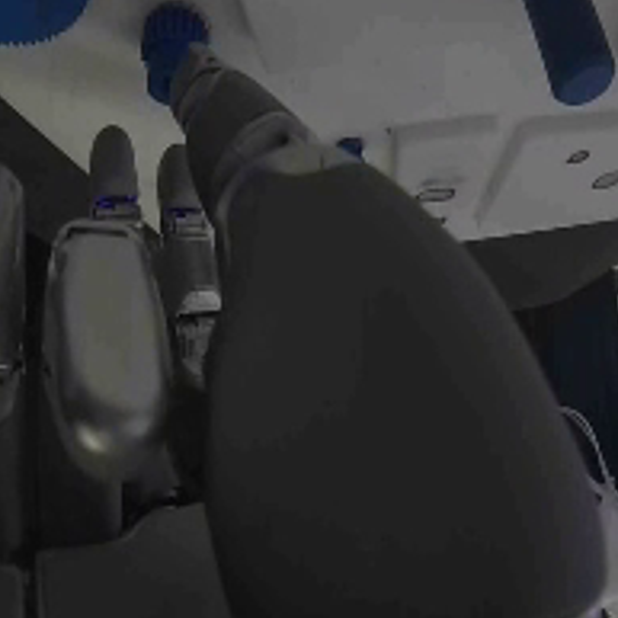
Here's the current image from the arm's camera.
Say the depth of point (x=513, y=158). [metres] 0.21 metres
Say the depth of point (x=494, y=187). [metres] 0.25 metres
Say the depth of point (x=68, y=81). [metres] 0.14 metres
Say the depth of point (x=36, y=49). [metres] 0.12 metres
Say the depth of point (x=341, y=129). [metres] 0.19 metres
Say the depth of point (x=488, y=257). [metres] 0.40 metres
